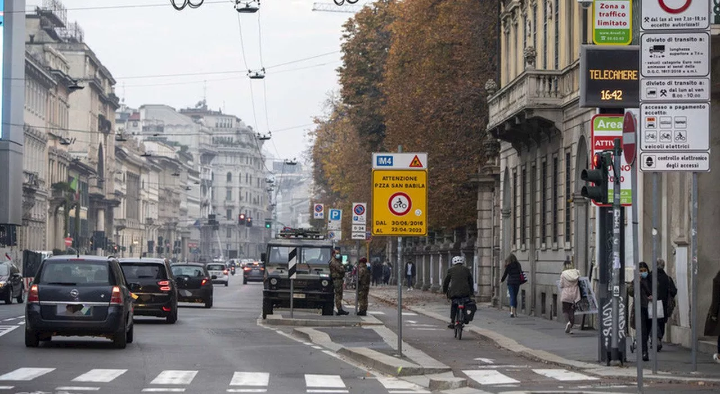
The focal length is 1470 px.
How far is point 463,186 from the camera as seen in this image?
184 ft

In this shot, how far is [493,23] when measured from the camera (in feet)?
170

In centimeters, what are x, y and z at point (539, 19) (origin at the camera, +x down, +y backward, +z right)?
(-496, -4091, 501)

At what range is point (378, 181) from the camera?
22594 mm

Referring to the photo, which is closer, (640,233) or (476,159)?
(640,233)

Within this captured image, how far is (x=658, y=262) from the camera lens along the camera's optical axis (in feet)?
78.7

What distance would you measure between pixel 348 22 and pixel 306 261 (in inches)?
1404

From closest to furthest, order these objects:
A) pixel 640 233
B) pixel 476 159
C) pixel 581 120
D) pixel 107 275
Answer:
pixel 107 275 → pixel 640 233 → pixel 581 120 → pixel 476 159

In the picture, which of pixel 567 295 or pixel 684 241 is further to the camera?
pixel 567 295

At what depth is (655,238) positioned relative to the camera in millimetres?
17969

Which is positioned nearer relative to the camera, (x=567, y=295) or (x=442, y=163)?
(x=567, y=295)

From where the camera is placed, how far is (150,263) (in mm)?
34500

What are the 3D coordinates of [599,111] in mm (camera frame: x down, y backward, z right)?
(-1246, -21359, 3495)

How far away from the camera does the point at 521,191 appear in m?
44.1

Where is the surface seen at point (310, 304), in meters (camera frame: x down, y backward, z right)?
(2.89, -39.50, -1.34)

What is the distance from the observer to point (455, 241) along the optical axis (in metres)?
63.6

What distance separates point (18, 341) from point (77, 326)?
2.85 m

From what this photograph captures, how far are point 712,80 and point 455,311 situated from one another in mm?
8188

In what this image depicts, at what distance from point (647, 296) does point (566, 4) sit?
48.0 feet

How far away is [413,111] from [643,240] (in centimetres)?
2707

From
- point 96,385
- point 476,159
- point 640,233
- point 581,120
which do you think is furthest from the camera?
point 476,159

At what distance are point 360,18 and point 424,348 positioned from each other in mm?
47910

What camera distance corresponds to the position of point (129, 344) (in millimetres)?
25312
